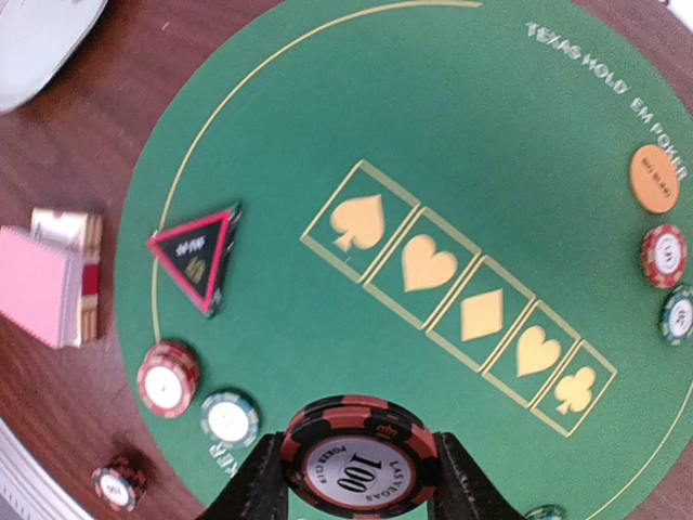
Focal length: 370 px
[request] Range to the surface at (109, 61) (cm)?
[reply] About 22.0 cm from the camera.
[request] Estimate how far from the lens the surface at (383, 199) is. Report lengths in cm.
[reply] Estimated at 20.7 cm.
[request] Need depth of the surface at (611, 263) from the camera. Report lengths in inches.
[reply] I'd say 7.9 in.
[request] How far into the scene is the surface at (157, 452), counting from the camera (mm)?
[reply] Its depth is about 220 mm.
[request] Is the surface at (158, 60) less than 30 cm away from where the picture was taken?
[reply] Yes.
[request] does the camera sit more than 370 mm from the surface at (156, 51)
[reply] No.
